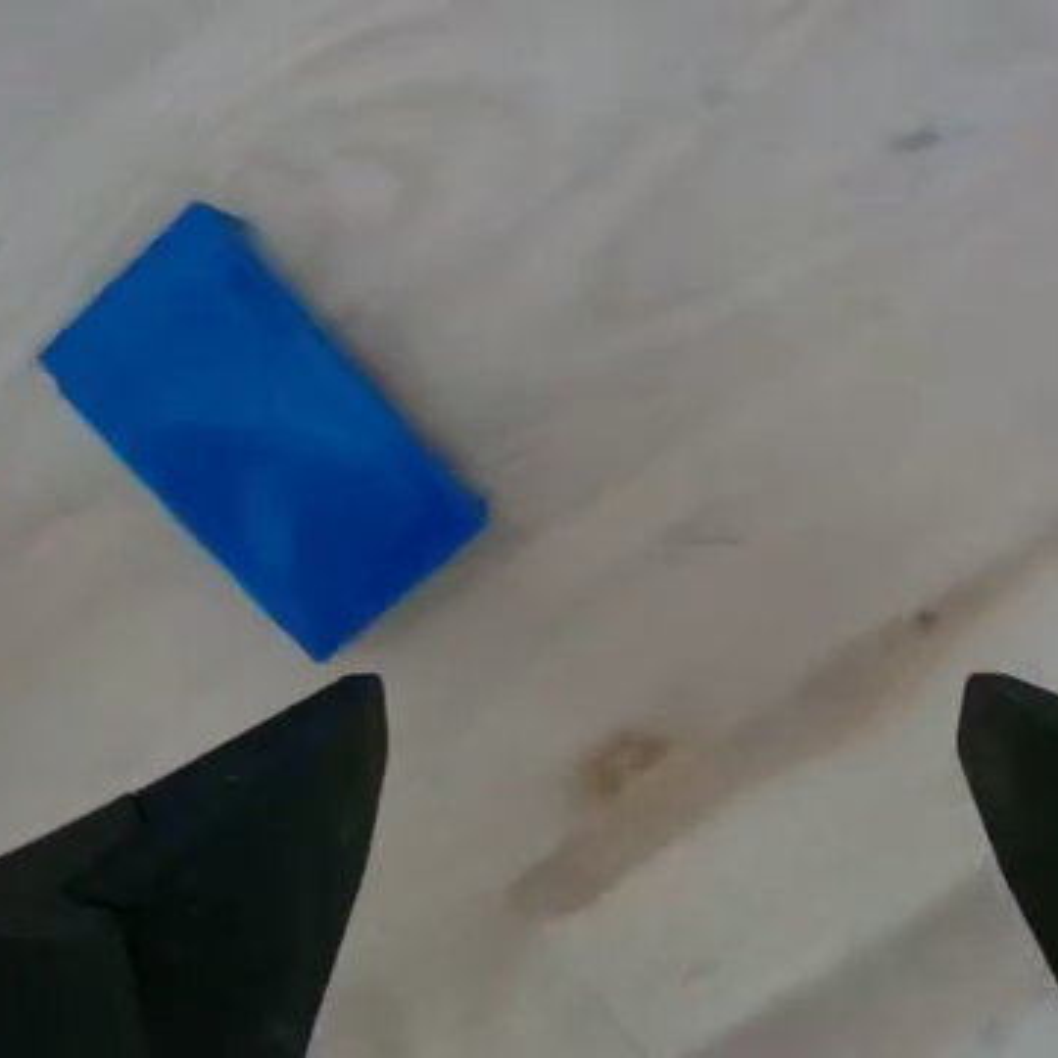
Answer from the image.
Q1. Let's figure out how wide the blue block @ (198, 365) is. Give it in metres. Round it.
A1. about 0.03 m

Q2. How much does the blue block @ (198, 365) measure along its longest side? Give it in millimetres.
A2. about 58 mm

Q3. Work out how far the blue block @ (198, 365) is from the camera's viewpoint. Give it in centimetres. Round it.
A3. about 13 cm

